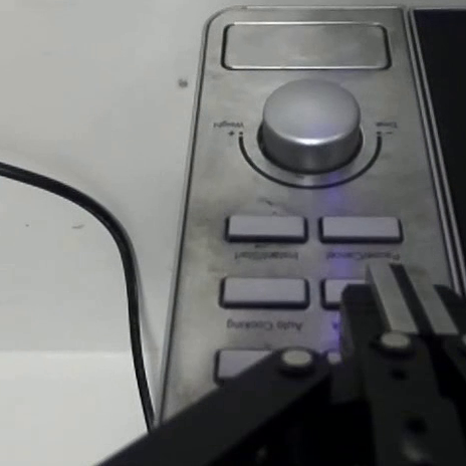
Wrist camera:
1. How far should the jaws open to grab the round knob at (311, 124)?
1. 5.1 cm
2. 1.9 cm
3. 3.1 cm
3. 3.1 cm
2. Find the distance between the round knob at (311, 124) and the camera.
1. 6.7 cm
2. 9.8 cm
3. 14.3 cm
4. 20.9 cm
4. 20.9 cm
